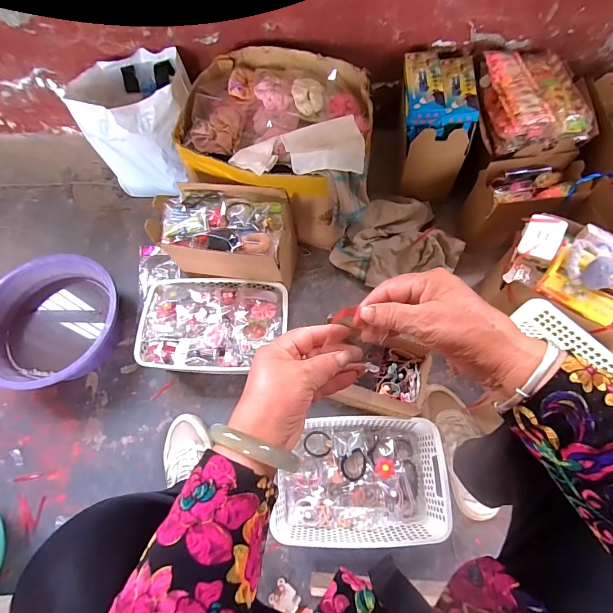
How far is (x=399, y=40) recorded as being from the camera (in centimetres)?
83.8

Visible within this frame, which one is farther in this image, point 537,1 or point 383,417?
point 537,1

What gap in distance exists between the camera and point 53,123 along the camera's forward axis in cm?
106.4

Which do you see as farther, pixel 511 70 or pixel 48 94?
pixel 48 94

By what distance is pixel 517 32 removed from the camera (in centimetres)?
82.5

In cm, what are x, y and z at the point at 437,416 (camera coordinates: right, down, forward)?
(25.2, 21.2, 70.5)

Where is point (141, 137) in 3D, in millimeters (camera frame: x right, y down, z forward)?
(-365, -374, 809)

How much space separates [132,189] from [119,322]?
1.258 ft

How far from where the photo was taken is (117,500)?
353mm

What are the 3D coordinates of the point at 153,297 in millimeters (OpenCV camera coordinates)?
(-325, -19, 777)

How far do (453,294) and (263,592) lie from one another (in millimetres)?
655

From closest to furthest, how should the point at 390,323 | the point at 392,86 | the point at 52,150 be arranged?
1. the point at 390,323
2. the point at 392,86
3. the point at 52,150

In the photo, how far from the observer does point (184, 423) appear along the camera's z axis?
0.72m

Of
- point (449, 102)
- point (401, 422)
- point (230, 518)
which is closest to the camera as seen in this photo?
point (230, 518)

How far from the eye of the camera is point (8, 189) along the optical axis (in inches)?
39.70

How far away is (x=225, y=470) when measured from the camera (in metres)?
0.25

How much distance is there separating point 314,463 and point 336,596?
1.029 ft

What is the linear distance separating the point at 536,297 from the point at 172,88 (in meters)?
0.83

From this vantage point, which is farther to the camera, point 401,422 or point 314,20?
point 314,20

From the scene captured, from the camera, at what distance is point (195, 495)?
249mm

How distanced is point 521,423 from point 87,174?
119.1cm

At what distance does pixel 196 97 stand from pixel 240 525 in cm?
79.9

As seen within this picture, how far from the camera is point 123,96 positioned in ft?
2.82
